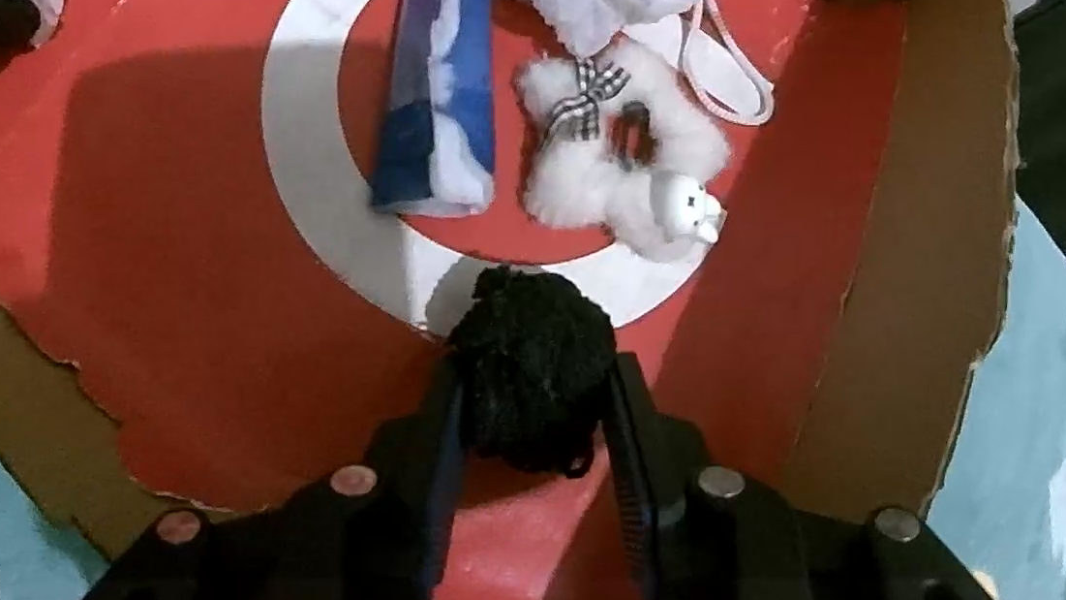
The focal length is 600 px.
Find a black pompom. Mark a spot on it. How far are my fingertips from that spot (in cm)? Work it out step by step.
Where the fingertips would meet: at (542, 384), depth ≈ 12.9 cm
Black pompom: at (532, 372), depth ≈ 10.5 cm
Forward = object depth - fingertip depth = 10.5 - 12.9 = -2.4 cm
Right of the fingertips ≈ -0.2 cm
Down from the fingertips ≈ -0.9 cm
Total distance = √(forward² + right² + down²) = √((-2.4)² + (-0.2)² + (-0.9)²) = 2.6 cm
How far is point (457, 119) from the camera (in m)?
0.127
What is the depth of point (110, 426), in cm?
9.4
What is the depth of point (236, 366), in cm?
11.6
